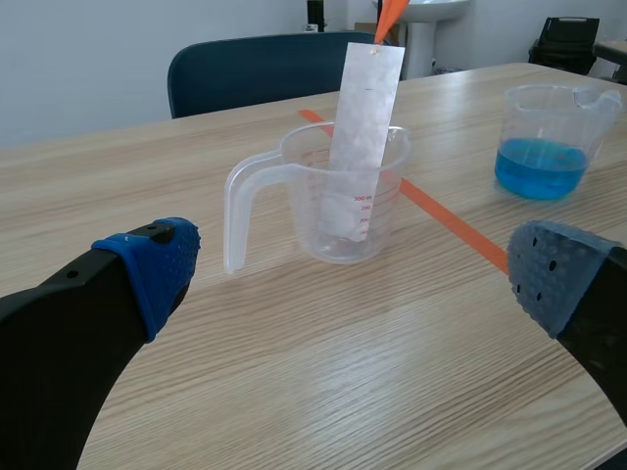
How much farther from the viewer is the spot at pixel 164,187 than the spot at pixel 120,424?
210 mm.
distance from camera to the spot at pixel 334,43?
748 mm.
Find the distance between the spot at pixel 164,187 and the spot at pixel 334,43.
510 mm.
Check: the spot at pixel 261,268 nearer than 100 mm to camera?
No.
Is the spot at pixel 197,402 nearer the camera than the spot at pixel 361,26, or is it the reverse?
The spot at pixel 197,402.
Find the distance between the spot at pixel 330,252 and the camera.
294 mm.
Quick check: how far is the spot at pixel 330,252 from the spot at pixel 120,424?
172 mm.
